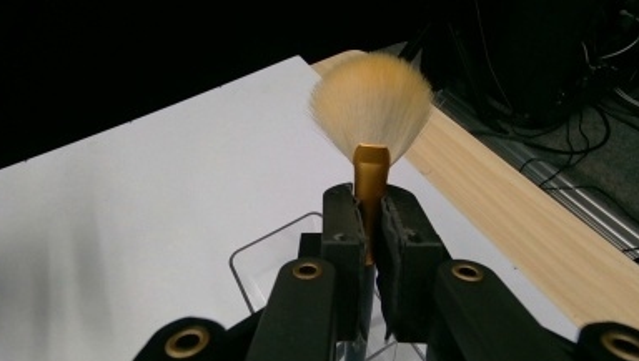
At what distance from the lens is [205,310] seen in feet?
0.98

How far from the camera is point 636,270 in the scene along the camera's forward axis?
0.30 meters

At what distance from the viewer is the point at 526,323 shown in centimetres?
5.5

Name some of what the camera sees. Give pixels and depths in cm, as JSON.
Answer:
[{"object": "makeup brush", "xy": [371, 122], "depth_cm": 9.6}]

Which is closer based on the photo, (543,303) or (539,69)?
(543,303)

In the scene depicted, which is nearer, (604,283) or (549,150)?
(604,283)

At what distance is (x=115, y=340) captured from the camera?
0.29 m

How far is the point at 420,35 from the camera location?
1.30 metres

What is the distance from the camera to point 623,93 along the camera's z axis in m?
1.34

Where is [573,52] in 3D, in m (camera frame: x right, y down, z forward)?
(0.801, -0.404, 1.117)

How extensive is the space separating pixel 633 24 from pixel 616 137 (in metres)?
0.37

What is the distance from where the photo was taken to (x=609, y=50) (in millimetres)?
1184

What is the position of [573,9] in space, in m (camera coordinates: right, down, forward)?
(0.727, -0.491, 1.017)

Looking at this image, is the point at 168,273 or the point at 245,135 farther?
the point at 245,135

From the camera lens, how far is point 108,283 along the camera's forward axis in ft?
1.08

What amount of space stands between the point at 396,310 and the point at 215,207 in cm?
31.8

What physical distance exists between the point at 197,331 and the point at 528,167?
1369 mm

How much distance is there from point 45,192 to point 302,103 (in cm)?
31.1
